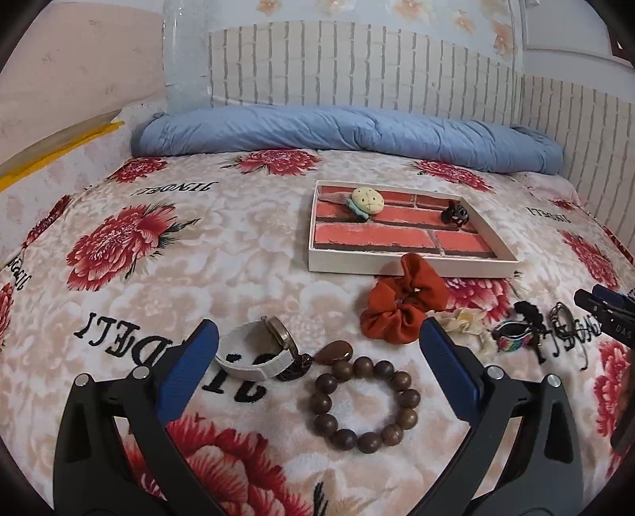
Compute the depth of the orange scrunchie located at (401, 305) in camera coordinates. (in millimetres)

236 mm

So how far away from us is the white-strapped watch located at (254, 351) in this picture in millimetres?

219 mm

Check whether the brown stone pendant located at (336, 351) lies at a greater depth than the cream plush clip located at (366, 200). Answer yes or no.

No

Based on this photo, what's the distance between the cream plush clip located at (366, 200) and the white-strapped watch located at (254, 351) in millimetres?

304 mm

